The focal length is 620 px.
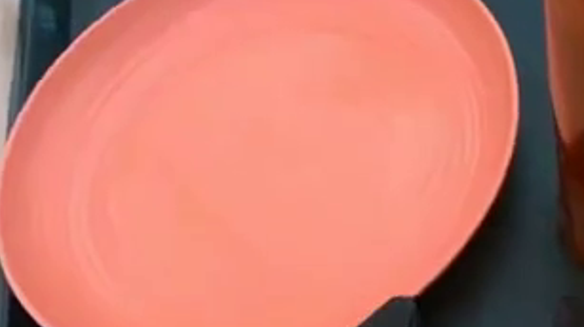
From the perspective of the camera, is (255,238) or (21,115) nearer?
(255,238)

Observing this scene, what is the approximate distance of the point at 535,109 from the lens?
283mm

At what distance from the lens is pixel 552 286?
0.232 m

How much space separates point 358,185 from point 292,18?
0.406 feet

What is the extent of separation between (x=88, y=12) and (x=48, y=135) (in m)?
0.130

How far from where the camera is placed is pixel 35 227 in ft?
0.988

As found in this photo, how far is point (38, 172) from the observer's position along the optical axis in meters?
0.321

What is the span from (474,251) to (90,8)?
0.996 feet

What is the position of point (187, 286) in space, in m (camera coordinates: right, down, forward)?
(-0.044, 0.053, 0.276)

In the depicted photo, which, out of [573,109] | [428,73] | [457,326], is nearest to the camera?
[573,109]

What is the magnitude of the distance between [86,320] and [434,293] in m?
0.142

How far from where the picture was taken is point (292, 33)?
1.169 feet

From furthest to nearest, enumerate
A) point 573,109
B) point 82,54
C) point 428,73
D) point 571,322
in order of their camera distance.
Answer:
1. point 82,54
2. point 428,73
3. point 573,109
4. point 571,322

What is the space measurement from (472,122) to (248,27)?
152mm

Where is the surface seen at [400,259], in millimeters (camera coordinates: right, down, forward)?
(45, 40, 248)

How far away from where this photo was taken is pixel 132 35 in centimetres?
36.7

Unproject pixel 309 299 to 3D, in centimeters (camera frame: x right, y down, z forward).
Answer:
(0.8, 5.6, 25.3)

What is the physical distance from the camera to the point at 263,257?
0.905ft

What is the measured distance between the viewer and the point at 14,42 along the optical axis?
446 millimetres

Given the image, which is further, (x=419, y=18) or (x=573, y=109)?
(x=419, y=18)

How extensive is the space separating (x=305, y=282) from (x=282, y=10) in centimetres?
17.1

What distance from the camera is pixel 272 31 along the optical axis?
1.185ft
